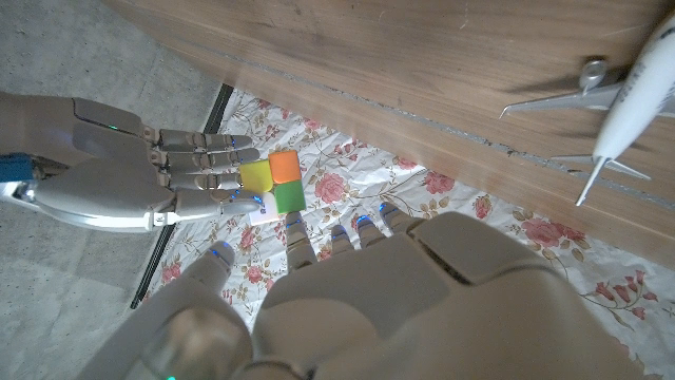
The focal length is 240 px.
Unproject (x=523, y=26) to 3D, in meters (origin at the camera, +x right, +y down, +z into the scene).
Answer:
(0.106, -0.086, 0.131)

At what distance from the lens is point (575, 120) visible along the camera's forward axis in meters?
0.178

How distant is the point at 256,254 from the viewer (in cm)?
70.2

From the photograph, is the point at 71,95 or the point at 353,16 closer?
the point at 353,16

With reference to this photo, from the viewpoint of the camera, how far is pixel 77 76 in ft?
1.931

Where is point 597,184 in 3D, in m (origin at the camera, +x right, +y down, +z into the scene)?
(0.277, -0.011, 0.247)

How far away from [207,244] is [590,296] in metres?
0.961

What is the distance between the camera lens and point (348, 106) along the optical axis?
398mm

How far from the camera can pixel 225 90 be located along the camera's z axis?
34.19 inches

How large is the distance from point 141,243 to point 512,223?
116.8 cm

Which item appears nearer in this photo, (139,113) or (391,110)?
(391,110)

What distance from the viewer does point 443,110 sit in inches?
10.26

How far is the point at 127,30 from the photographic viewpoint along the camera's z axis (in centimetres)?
62.8

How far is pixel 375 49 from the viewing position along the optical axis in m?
0.216

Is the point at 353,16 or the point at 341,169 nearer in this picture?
the point at 353,16

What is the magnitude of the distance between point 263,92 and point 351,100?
1.164ft

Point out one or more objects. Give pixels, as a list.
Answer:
- cube (267,182)

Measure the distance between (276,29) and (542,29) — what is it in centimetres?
24.4
